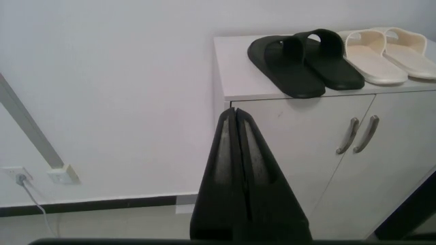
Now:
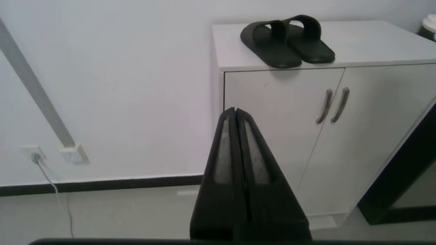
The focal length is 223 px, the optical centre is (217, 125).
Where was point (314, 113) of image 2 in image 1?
[334, 143]
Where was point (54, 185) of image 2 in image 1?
[41, 206]
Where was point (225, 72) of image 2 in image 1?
[232, 101]
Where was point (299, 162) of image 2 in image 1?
[313, 193]
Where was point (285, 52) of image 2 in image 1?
[304, 75]
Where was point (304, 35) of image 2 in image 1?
[322, 51]
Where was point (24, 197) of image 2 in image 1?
[10, 218]
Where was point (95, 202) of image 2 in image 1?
[86, 224]
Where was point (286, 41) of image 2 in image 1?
[303, 60]
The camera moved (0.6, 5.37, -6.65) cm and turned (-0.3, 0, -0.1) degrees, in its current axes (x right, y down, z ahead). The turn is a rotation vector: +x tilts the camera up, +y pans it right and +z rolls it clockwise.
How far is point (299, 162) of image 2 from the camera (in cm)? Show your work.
In image 1: (313, 193)
Lens distortion: small
Corrected for the turn = (313, 193) rotated by (0.3, 0, 0.1) degrees = (313, 192)
Disparity in y = 192 - 162 = 30 px
Pixels from centre = 192 - 125 = 67 px
Depth = (focal length * move down - pixels from centre * move ahead) / disparity = (223 * 5.37 - 67 * (-6.65)) / 30 = (1197.51 - (-445.55)) / 30 = 1643.06 / 30 = 54.8 cm
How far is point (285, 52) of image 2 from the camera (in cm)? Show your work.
In image 1: (304, 75)
Lens distortion: small
Corrected for the turn = (304, 75) rotated by (0.3, 0, 0.1) degrees = (304, 74)
Disparity in y = 74 - 52 = 22 px
Pixels from centre = 74 - 125 = -51 px
Depth = (focal length * move down - pixels from centre * move ahead) / disparity = (223 * 5.37 - (-51) * (-6.65)) / 22 = (1197.51 - 339.15) / 22 = 858.36 / 22 = 39.0 cm
